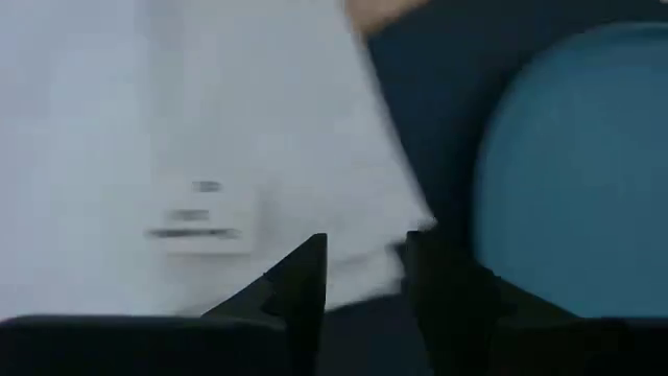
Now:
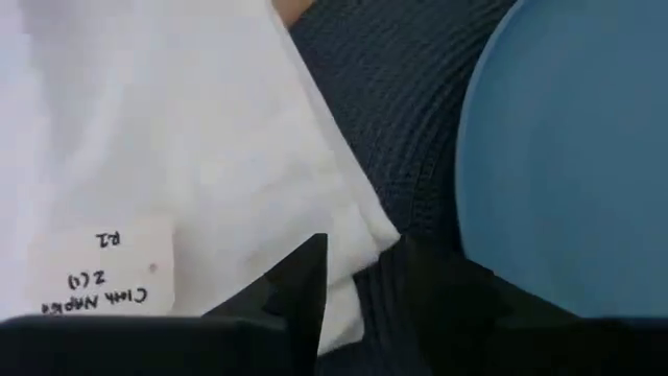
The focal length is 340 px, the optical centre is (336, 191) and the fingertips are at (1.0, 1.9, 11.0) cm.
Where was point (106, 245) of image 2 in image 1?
[205, 191]
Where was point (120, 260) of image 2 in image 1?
[216, 204]
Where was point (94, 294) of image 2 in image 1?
[195, 226]
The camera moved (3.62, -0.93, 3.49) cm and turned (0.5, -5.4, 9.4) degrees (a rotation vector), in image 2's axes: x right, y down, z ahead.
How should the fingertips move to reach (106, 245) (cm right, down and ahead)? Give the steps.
Same point in image 1: (205, 191)
Lens distortion: small
Corrected for the turn = (205, 191) rotated by (-0.5, 5.4, -9.4) degrees = (242, 212)
Shift in x = 242 - 106 = 136 px
Pixels from centre = 242 - 336 = -94 px
Depth = (focal length · move right - pixels from centre · move ahead) / shift = (340 · 3.62 - (-94) · 3.49) / 136 = (1230.8 - (-328.06)) / 136 = 1558.86 / 136 = 11.5 cm
Right of the camera = (x - centre x) · depth / focal length = (106 - 336) · 11.5 / 340 = -7.8 cm
Down from the camera = (y - centre y) · depth / focal length = (245 - 191) · 11.5 / 340 = 1.8 cm
From the fingertips = (right, down, depth) - fingertips = (-7.8, 1.8, 11.5) - (1.0, 1.9, 11.0) = (-8.8, -0.1, 0.5) cm
Between the fingers? no
